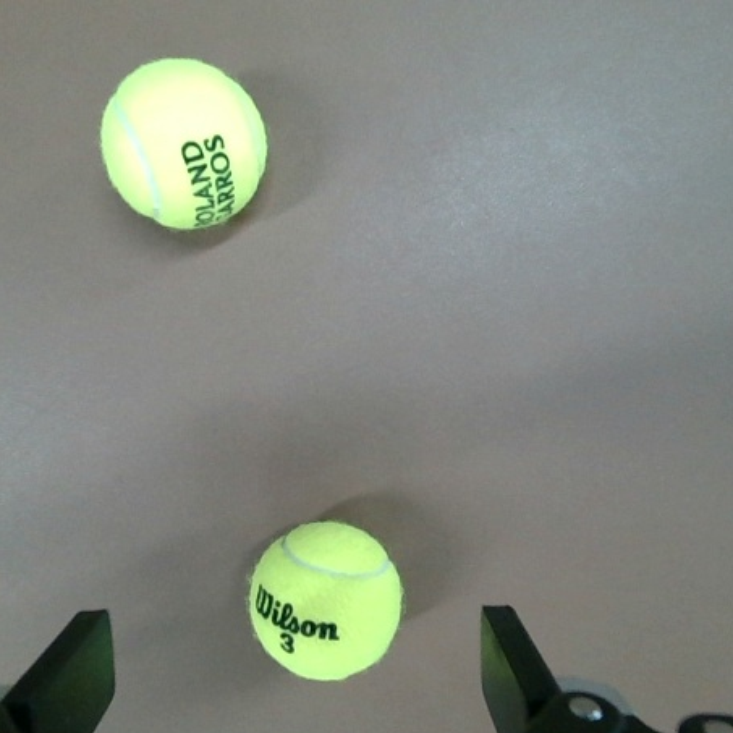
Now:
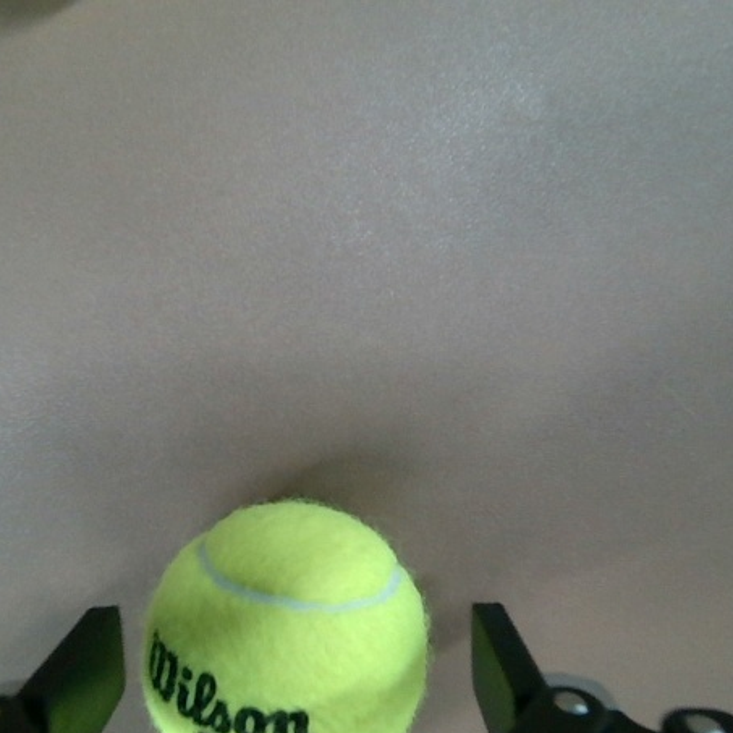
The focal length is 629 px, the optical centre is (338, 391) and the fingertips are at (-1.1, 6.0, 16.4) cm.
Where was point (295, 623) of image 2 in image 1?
[332, 581]
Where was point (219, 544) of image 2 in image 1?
[294, 540]
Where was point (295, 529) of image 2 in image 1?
[333, 536]
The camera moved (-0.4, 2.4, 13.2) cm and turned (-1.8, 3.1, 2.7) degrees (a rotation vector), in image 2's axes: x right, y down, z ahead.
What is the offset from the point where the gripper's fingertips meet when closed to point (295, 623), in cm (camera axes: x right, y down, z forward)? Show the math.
Match in image 1: (332, 581)
Lens distortion: small
With the camera's turn undone = (332, 581) rotated by (1.8, -3.1, -2.7) degrees = (307, 561)
Parallax in y = 561 - 623 = -62 px
Pixels from centre = 561 - 391 = 170 px
Depth = (focal length * move down - pixels from centre * move ahead) / parallax = (629 * 2.4 - 170 * 13.2) / (-62) = (1509.6 - 2244) / (-62) = -734.4 / (-62) = 11.8 cm
Right of the camera = (x - centre x) * depth / focal length = (295 - 338) * 11.8 / 629 = -0.8 cm
Down from the camera = (y - centre y) * depth / focal length = (623 - 391) * 11.8 / 629 = 4.4 cm
Offset = (right, down, depth) - fingertips = (-0.8, 4.4, 11.8) - (-1.1, 6.0, 16.4) = (0.3, -1.6, -4.6) cm
Between the fingers? no
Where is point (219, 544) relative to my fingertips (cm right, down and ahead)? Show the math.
Match in image 1: (294, 540)
Lens distortion: small
With the camera's turn undone = (294, 540) rotated by (1.8, -3.1, -2.7) degrees = (267, 523)
Parallax in x = 267 - 219 = 48 px
Pixels from centre = 267 - 338 = -71 px
Depth = (focal length * move right - pixels from centre * move ahead) / parallax = (629 * (-0.4) - (-71) * 13.2) / 48 = (-251.6 - (-937.2)) / 48 = 685.6 / 48 = 14.3 cm
Right of the camera = (x - centre x) * depth / focal length = (219 - 338) * 14.3 / 629 = -2.7 cm
Down from the camera = (y - centre y) * depth / focal length = (544 - 391) * 14.3 / 629 = 3.5 cm
Offset = (right, down, depth) - fingertips = (-2.7, 3.5, 14.3) - (-1.1, 6.0, 16.4) = (-1.6, -2.5, -2.1) cm
Between the fingers? no
